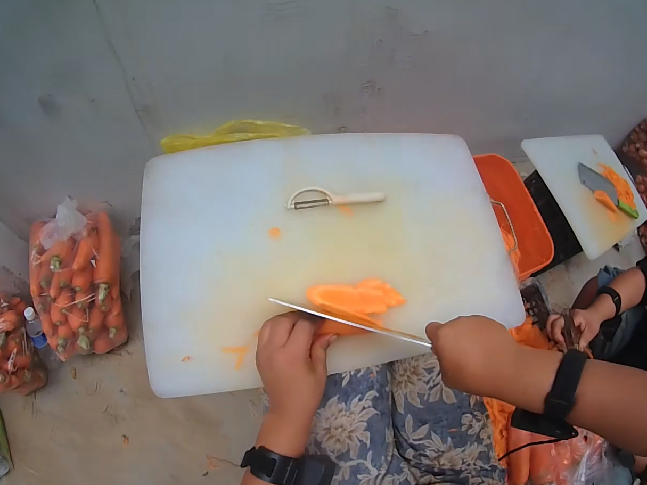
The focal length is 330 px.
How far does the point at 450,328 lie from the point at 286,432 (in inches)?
8.01

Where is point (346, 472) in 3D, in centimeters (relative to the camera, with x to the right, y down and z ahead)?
(2.4, 28.8, 33.7)

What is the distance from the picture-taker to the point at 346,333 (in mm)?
382

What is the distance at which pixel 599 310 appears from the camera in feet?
1.526

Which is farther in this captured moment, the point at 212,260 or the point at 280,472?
the point at 212,260

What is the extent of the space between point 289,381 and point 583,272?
51.52 inches

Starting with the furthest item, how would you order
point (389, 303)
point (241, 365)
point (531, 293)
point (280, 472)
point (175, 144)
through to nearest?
point (531, 293) > point (175, 144) > point (389, 303) > point (241, 365) > point (280, 472)

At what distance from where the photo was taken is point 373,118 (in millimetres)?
786

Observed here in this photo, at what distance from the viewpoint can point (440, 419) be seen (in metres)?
0.388

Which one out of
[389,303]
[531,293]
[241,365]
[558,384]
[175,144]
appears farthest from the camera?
[531,293]

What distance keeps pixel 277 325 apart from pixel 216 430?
0.561m

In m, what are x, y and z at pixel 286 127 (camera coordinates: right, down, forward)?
(-0.079, -0.240, 0.648)

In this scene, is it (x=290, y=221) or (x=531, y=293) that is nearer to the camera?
(x=290, y=221)

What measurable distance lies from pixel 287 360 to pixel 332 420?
127 mm

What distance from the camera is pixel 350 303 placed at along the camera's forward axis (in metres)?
0.401

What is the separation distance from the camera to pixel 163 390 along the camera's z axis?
340mm

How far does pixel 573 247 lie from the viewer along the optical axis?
0.646 meters

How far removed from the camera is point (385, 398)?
39.7cm

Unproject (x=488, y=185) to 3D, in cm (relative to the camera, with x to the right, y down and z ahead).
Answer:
(41.1, -15.3, 74.2)

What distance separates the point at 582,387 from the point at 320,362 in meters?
0.274

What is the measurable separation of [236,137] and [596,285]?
2.904ft

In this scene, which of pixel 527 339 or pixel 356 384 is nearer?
pixel 356 384

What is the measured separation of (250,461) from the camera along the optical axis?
28.9 cm
